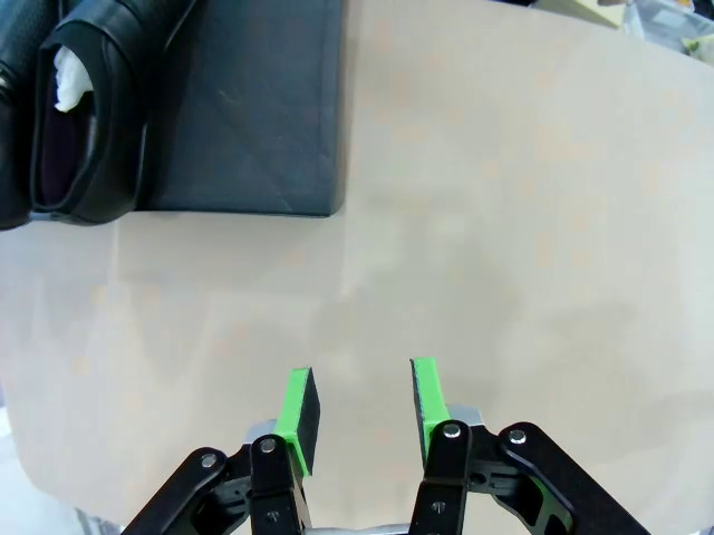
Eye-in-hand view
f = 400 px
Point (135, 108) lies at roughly 20.6 centimeters from the camera.
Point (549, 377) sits 33.0 centimeters from the camera.
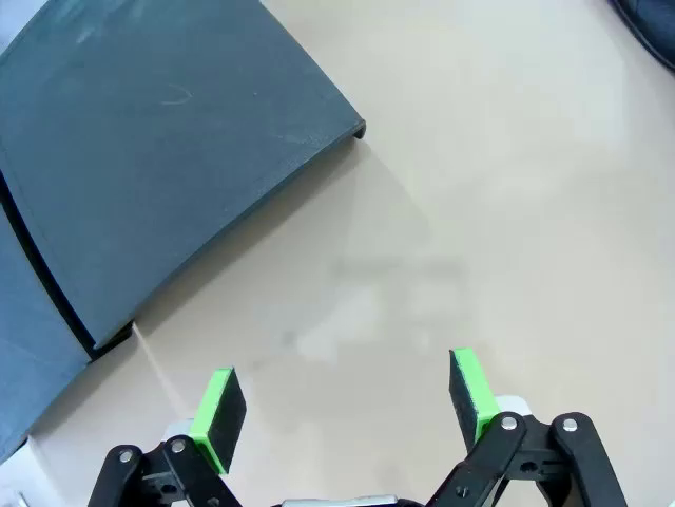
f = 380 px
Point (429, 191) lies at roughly 24.6 centimeters from the camera.
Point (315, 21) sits 27.4 centimeters from the camera.
